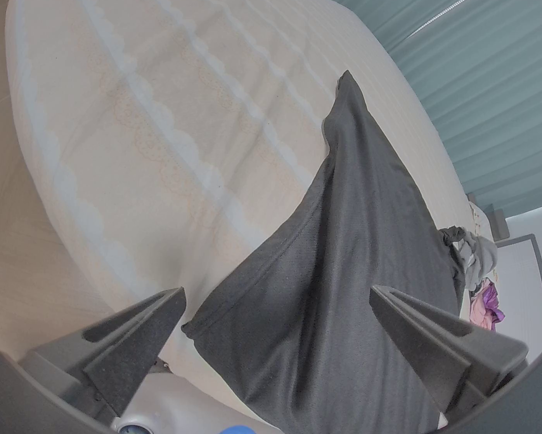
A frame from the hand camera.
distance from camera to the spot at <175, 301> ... 9.1 cm
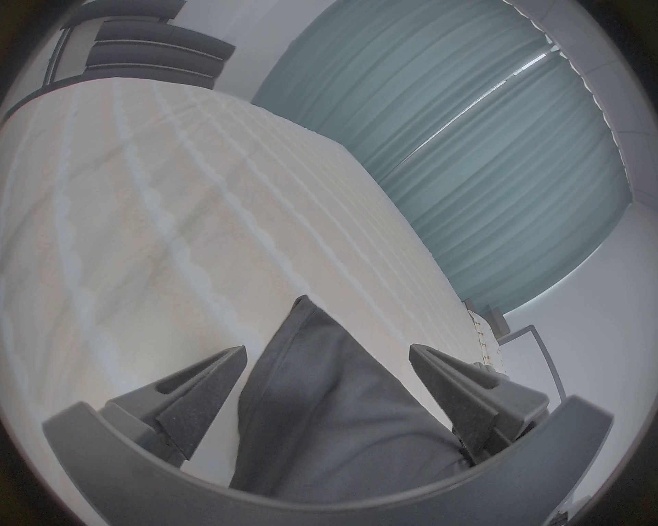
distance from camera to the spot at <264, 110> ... 43.0 cm
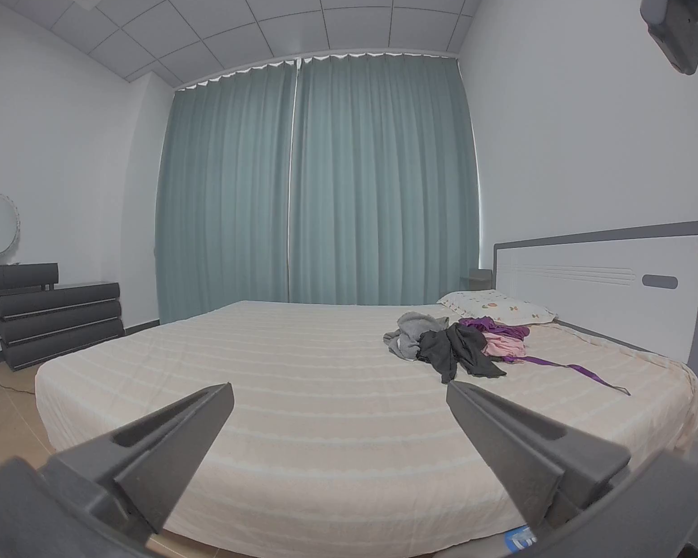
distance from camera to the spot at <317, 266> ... 200.2 cm
